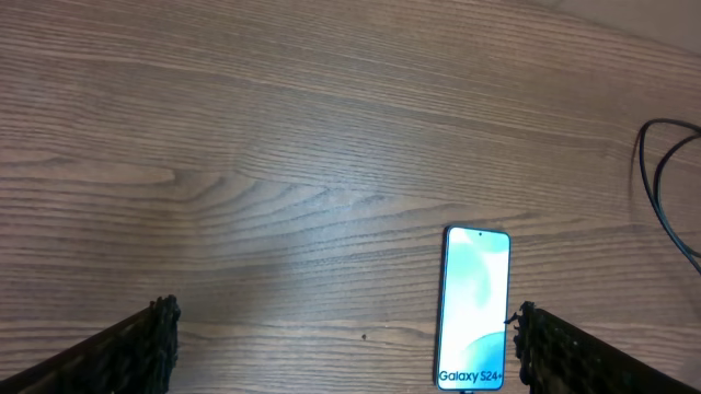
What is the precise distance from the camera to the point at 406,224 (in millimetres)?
351

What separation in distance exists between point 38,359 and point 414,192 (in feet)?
1.086

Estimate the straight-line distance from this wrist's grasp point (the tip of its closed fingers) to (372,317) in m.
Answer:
0.250

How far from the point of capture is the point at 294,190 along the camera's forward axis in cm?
32.3

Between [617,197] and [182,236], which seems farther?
[617,197]

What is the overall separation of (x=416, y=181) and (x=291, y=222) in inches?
5.18

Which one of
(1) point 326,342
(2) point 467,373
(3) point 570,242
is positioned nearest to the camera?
(1) point 326,342

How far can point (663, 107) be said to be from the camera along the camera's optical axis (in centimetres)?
47.7

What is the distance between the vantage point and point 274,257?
31.2 centimetres

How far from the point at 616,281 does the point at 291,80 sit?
437 mm

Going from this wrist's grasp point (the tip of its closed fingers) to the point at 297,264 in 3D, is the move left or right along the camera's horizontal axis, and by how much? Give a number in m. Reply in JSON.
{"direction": "left", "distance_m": 0.047}

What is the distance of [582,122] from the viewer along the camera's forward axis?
43.2 cm

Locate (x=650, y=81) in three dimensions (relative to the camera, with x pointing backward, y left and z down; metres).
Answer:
(-0.474, -0.402, -0.157)

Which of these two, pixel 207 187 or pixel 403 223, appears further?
pixel 403 223

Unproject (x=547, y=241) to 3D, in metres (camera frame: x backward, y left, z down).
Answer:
(-0.398, -0.220, 0.049)

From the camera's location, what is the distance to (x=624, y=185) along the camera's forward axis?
44.2 cm

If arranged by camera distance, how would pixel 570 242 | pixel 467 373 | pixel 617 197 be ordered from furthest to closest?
pixel 617 197 > pixel 570 242 > pixel 467 373

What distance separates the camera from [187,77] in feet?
1.006

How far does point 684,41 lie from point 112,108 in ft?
2.346

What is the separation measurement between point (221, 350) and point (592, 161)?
0.456 m

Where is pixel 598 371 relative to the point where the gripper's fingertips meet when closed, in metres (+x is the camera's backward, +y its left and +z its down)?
(0.027, -0.049, 0.000)

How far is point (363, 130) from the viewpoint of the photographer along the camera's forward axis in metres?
0.348

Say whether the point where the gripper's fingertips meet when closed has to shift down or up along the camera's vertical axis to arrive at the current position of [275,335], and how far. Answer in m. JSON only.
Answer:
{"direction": "down", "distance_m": 0.085}

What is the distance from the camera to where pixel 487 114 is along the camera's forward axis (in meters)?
0.393

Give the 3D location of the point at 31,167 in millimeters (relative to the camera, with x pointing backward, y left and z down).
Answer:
(-267, 243, -23)

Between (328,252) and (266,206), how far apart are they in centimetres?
6.9
